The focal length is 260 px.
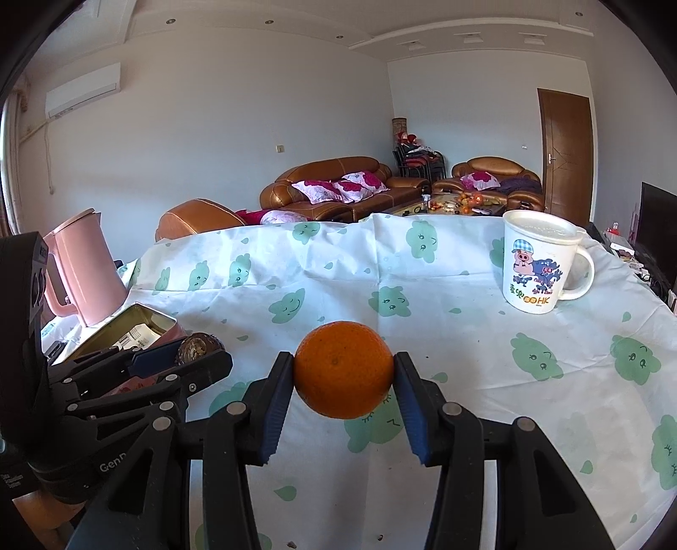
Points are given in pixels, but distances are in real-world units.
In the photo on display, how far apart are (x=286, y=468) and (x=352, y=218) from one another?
2336 millimetres

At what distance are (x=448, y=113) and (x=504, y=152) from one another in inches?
43.34

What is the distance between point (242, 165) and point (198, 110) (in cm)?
80.3

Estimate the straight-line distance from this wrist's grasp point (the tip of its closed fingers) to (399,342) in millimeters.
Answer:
113

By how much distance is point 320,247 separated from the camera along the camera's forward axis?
366 mm

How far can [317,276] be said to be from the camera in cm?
36.2

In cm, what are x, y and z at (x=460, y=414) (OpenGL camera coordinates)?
(3.7, -3.9, -6.9)

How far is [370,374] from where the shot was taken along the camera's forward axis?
0.102 metres

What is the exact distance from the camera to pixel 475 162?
3053 mm

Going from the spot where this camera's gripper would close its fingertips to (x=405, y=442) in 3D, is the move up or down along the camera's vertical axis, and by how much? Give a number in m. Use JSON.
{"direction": "down", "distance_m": 0.059}

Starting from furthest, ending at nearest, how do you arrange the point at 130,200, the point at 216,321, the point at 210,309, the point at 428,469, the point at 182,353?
the point at 130,200 > the point at 210,309 > the point at 216,321 > the point at 182,353 > the point at 428,469

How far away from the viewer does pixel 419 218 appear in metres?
0.358

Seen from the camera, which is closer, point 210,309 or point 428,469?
point 428,469

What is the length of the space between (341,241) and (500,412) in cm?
28.9

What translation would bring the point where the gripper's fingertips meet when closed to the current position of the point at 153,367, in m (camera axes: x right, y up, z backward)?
(-0.130, -0.015, -0.009)

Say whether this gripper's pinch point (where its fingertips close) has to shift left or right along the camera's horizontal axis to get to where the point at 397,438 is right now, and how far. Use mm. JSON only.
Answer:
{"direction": "right", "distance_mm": 35}

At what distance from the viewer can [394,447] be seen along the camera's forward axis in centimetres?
14.0

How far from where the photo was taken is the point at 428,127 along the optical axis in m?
3.524

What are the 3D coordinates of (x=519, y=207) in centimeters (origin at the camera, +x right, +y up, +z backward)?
(202.6, 95.9, -234.6)

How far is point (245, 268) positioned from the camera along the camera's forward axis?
0.387 metres

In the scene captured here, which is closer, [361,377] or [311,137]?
[361,377]

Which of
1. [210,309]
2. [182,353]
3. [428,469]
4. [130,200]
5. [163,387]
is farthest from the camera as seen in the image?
[130,200]

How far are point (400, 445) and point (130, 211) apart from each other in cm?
255.9

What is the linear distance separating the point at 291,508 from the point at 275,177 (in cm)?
300.8

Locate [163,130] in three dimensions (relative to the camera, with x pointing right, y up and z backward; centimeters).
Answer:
(-163.7, 147.7, -161.8)

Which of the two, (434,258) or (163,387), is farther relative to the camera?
(434,258)

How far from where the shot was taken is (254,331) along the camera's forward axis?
27.2cm
